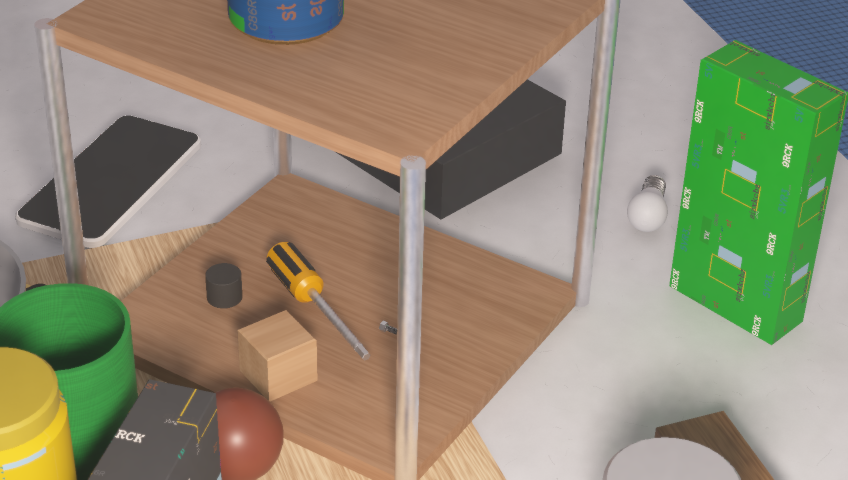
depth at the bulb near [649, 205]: 48.2in
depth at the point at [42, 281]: 46.4in
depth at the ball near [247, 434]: 39.2in
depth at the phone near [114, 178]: 49.8in
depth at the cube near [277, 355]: 41.4in
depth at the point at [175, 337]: 44.0in
